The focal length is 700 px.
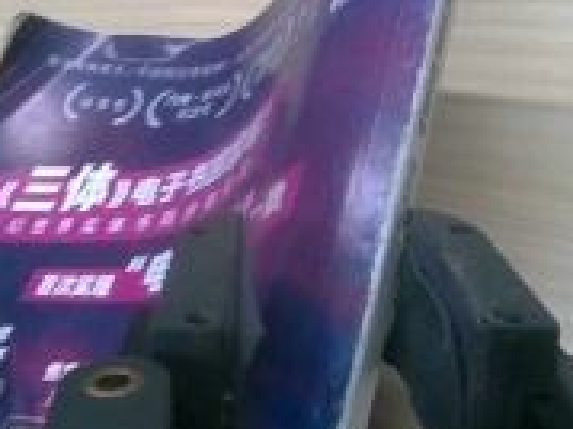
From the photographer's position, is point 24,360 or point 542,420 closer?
point 542,420

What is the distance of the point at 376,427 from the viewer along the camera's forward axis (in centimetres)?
14.0

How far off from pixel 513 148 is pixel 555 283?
0.118ft

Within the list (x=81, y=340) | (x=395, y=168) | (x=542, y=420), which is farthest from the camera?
(x=81, y=340)

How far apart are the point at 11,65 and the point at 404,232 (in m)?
0.186

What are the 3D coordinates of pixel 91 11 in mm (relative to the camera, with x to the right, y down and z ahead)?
(-77, -80, 272)

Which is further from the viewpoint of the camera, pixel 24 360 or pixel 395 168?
pixel 24 360

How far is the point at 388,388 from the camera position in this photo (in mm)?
136

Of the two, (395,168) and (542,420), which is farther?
(395,168)

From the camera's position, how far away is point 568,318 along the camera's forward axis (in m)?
0.135

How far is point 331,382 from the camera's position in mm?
83

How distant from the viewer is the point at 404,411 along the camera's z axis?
139 mm

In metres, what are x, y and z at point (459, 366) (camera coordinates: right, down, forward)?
(0.019, 0.017, 0.076)

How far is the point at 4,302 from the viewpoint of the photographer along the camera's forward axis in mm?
186

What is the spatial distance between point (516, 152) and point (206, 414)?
11.2 centimetres

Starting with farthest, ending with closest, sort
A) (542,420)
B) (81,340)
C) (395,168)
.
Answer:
1. (81,340)
2. (395,168)
3. (542,420)

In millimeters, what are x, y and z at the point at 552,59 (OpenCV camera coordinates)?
(64, -38, 171)

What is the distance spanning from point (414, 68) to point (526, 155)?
0.072 metres

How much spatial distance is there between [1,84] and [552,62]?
0.561 ft

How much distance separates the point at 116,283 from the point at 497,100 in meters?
0.104

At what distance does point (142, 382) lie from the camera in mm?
67

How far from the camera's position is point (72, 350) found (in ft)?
0.552

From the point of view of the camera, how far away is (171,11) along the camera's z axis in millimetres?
249
